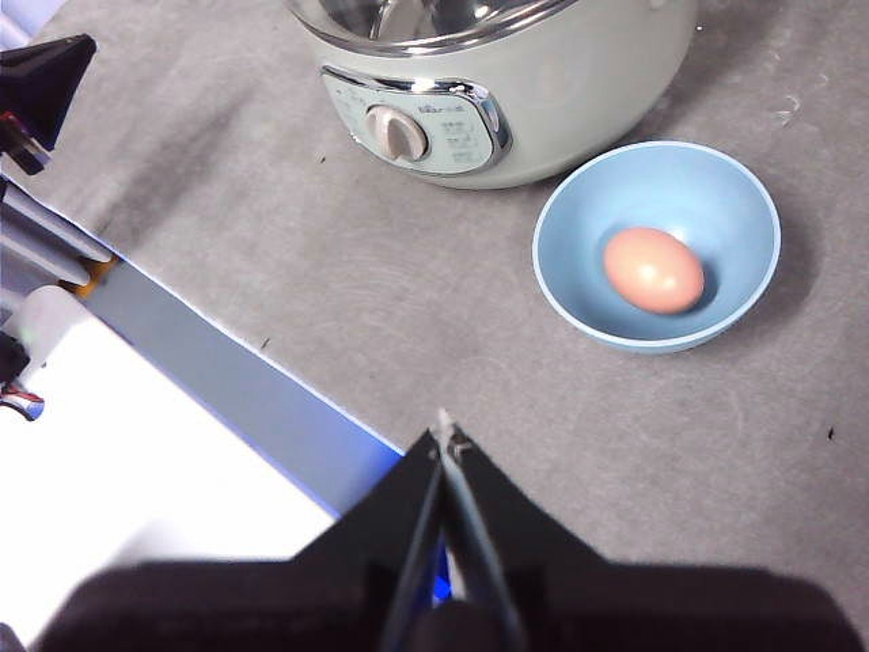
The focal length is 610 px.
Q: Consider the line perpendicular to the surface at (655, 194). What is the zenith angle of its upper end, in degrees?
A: 62°
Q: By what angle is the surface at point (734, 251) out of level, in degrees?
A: 60°
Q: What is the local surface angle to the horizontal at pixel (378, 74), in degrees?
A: 68°
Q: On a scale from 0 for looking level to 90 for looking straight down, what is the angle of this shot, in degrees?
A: 60°
